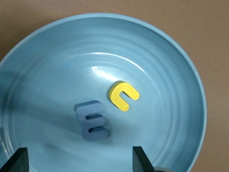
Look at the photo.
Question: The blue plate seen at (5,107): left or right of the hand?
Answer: Left.

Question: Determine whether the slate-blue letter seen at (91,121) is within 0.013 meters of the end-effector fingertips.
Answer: No.

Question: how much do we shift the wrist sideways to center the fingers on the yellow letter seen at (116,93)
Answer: Right 0.032 meters.

